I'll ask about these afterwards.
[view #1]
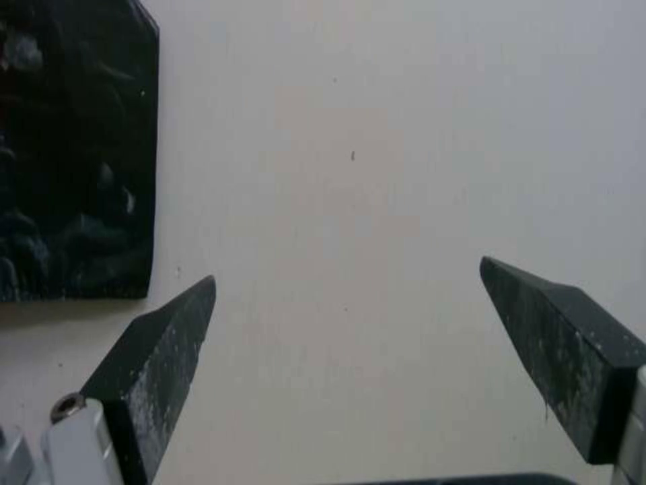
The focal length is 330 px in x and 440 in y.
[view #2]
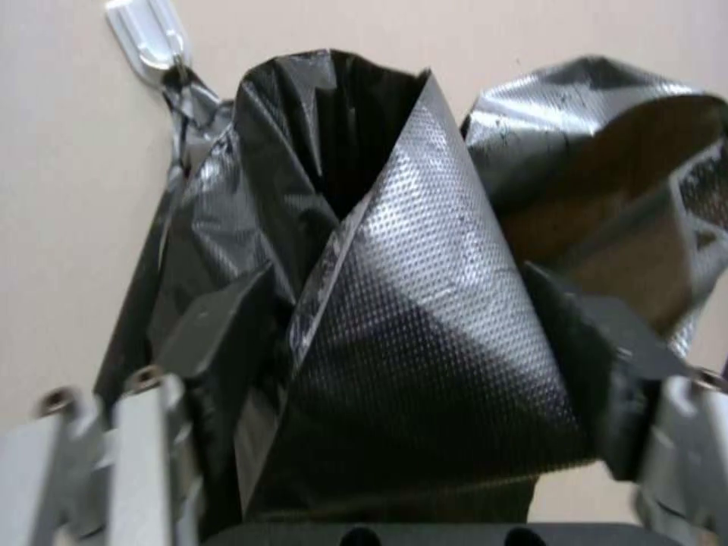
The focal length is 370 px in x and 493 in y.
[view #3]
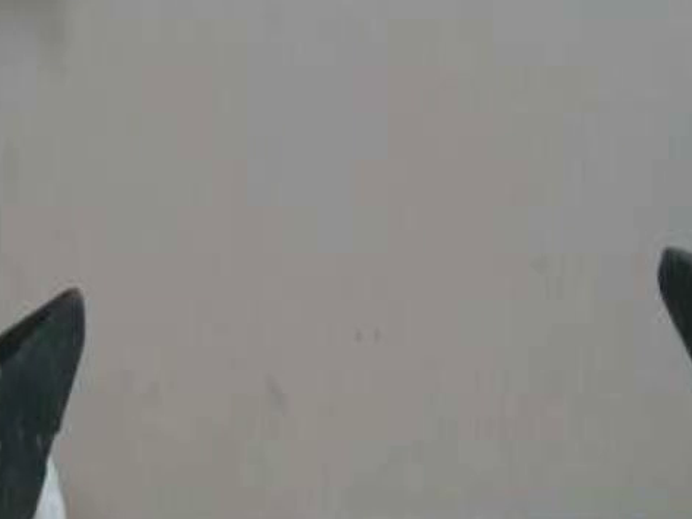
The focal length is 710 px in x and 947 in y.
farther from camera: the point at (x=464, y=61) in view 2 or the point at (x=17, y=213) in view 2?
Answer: Farther: the point at (x=464, y=61) in view 2
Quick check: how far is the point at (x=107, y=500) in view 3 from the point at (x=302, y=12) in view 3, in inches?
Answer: I get 12.1 in.
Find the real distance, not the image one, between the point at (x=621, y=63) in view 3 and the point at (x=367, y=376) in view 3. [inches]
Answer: Best guess: 8.8 in.
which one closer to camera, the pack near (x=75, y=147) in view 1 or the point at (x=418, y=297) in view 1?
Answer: That would be the pack near (x=75, y=147) in view 1.
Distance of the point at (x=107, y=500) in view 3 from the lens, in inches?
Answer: Close to 20.7 in.
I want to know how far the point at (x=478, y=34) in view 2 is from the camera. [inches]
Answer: 16.6 in or so.
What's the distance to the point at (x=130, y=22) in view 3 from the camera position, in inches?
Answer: That's 16.1 in.
